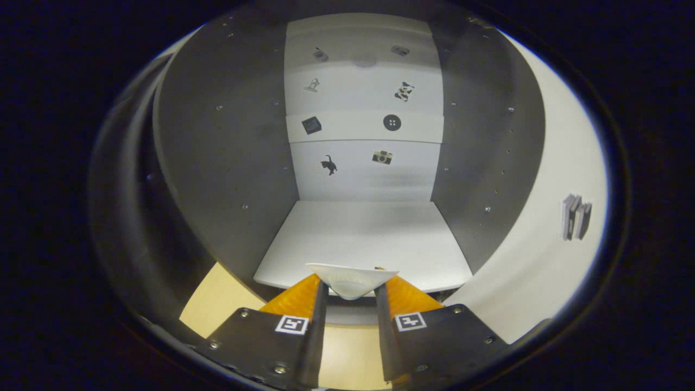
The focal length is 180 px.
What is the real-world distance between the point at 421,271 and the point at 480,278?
0.309ft

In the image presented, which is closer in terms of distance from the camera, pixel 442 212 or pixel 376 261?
pixel 376 261

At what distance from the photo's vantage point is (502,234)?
155mm

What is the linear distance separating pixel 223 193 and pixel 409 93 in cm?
40.1

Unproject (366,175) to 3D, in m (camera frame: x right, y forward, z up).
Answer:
(0.034, 0.414, 0.075)

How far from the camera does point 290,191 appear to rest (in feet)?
1.304

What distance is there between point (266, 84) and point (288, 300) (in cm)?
37.3

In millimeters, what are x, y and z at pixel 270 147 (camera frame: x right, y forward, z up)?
(-153, 297, 119)

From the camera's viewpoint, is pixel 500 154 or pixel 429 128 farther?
pixel 429 128

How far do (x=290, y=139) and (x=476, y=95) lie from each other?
15.40 inches

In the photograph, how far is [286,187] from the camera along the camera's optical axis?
376 mm

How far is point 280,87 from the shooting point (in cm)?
28.6

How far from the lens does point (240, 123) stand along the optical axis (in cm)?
19.8

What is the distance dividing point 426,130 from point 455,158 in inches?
4.17

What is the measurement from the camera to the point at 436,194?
398 millimetres

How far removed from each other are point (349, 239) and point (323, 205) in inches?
5.51

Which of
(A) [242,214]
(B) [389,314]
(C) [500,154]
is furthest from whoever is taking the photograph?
(A) [242,214]

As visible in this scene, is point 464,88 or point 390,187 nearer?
point 464,88

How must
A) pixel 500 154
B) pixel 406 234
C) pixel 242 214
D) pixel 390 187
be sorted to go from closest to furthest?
pixel 500 154, pixel 242 214, pixel 406 234, pixel 390 187

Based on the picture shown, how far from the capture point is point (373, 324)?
0.975ft

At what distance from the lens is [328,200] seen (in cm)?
45.5

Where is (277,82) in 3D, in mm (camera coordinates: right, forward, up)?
(-157, 265, 291)

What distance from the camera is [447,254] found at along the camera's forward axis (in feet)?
0.847
